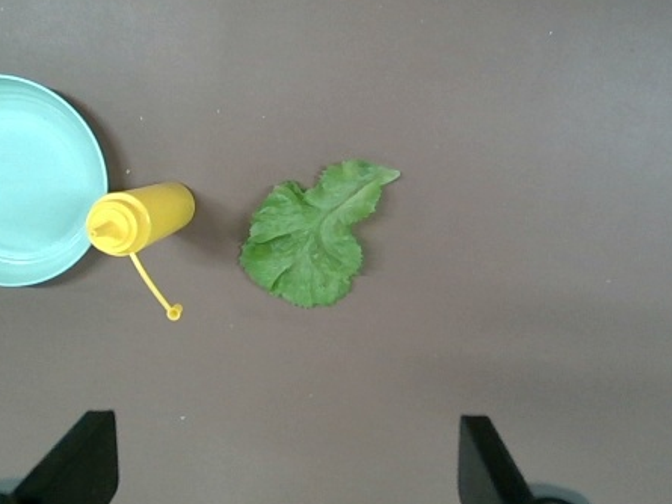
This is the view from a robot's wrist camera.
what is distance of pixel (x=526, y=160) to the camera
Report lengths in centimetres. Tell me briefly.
Close to 54.9cm.
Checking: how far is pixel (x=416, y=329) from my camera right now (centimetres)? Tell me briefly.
It's 58.5cm away.
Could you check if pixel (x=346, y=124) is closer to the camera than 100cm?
Yes
